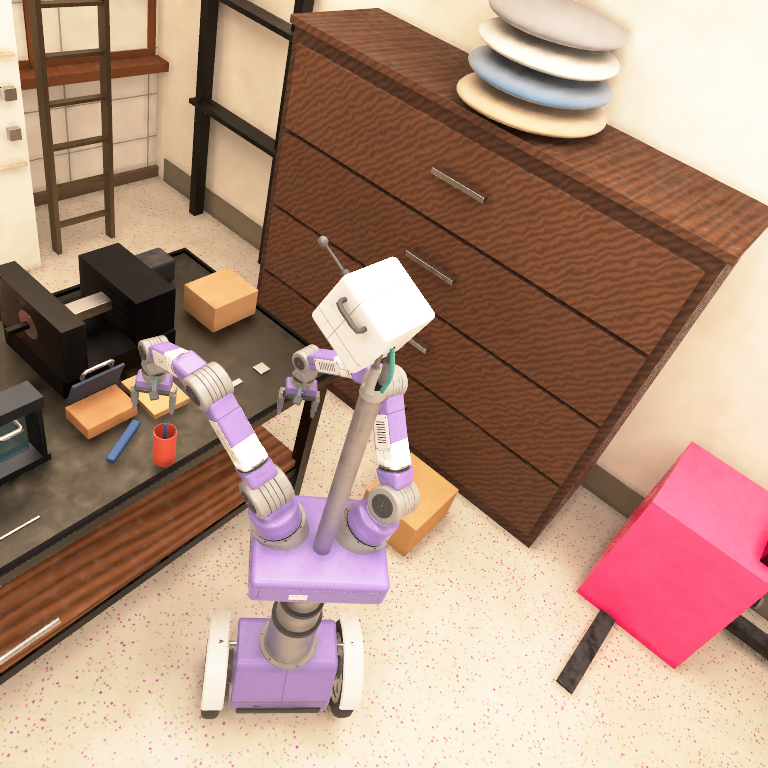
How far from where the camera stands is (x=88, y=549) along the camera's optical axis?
2439 mm

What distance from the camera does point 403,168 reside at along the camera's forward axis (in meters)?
2.832

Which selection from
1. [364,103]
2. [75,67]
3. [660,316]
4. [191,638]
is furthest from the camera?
[75,67]

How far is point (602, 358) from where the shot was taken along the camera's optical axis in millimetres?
2626

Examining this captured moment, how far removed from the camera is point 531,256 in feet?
8.635

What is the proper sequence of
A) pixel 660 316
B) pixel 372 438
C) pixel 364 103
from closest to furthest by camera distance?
1. pixel 660 316
2. pixel 364 103
3. pixel 372 438

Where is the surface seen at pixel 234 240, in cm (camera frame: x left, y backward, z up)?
(102.2, -462.8, 98.1)

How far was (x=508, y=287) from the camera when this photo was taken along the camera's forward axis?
9.043 ft

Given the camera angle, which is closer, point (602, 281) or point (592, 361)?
point (602, 281)

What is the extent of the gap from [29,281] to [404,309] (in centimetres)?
142.2

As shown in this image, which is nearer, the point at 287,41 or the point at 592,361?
the point at 592,361

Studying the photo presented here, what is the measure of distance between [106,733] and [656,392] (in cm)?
269.6

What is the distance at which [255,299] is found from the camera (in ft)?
8.867

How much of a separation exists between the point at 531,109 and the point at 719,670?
2.594m

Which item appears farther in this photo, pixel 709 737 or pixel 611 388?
pixel 709 737

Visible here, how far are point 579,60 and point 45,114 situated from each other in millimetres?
2674

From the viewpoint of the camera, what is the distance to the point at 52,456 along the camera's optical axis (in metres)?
2.044

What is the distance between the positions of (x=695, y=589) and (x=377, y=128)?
232.0 cm

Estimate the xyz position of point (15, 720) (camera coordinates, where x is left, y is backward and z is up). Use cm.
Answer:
(123.9, -227.6, -113.2)

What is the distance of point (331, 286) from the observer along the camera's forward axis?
3.403m

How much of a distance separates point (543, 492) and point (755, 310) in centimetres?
117.8

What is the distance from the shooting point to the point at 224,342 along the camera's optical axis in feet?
8.505

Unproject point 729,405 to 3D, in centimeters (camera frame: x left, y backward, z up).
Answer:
(-155.5, -304.6, -9.7)
